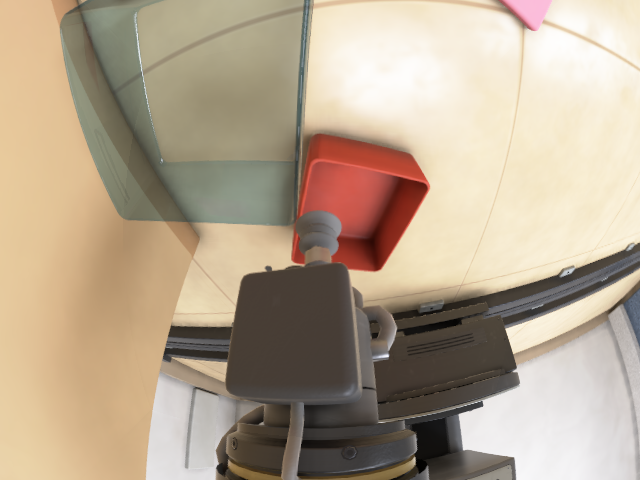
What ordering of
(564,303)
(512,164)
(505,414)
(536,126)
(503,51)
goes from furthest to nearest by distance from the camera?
(505,414)
(564,303)
(512,164)
(536,126)
(503,51)

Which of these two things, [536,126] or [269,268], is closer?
[269,268]

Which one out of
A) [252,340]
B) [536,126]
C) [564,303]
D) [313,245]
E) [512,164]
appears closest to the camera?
[252,340]

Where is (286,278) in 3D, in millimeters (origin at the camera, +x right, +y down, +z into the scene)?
(-9, 10, 66)

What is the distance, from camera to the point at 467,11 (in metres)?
0.135

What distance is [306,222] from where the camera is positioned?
12.8cm

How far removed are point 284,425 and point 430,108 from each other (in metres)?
0.280

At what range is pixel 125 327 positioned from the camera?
18.7 centimetres

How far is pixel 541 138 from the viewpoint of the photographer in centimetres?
22.4

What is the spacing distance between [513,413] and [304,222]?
195.4cm

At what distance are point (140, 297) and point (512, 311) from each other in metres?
0.853

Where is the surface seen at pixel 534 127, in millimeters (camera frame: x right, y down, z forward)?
(275, -144, 215)

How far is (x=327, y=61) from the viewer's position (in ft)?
0.622

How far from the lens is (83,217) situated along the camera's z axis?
15.5 cm

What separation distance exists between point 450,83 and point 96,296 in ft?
1.306

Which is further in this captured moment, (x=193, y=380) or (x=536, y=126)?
(x=193, y=380)

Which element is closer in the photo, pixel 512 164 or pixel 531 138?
pixel 531 138

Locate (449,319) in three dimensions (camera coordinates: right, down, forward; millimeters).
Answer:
(290, 178, 491)

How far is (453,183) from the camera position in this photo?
0.291 metres

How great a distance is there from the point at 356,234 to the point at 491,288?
16.32 inches

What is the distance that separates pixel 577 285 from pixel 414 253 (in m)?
0.735

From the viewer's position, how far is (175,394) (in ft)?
3.191

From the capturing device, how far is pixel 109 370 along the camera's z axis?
151 mm
